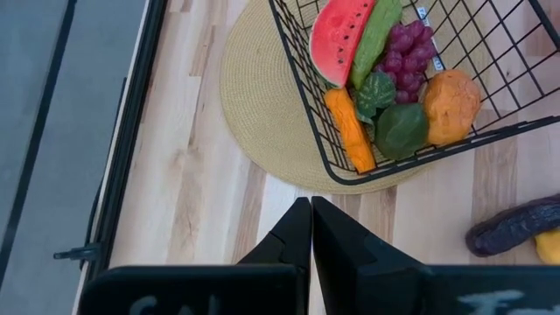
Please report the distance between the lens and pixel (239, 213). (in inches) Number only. 15.8
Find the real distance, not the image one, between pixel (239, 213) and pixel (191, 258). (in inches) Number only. 3.8
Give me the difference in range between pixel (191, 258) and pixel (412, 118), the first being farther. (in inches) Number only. 3.5
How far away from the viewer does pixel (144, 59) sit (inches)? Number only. 18.1
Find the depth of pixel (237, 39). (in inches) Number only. 17.6
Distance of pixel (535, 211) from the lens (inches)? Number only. 11.9
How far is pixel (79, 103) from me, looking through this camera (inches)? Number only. 62.8
